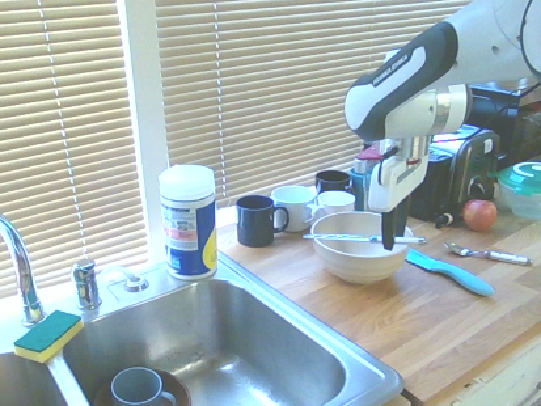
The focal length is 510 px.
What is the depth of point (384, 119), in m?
0.719
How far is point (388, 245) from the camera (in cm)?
91.8
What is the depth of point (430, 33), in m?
0.587
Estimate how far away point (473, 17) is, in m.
0.548
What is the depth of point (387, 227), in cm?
90.1
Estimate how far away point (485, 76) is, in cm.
56.9
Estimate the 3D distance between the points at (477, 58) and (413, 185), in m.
0.394
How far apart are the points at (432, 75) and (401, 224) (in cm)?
42.3
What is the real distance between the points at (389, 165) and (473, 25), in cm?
30.7
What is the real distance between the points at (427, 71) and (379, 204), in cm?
28.8
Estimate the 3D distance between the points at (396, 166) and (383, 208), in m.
0.071
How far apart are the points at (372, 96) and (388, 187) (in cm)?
17.9
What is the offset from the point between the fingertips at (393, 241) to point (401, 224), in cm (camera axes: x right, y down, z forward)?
1.8, -3.1, 1.0
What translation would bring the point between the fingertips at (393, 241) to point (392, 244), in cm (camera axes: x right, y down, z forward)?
-1.6, 0.2, -3.7
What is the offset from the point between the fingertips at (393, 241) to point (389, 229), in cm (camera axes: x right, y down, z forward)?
-2.5, -2.4, -4.8
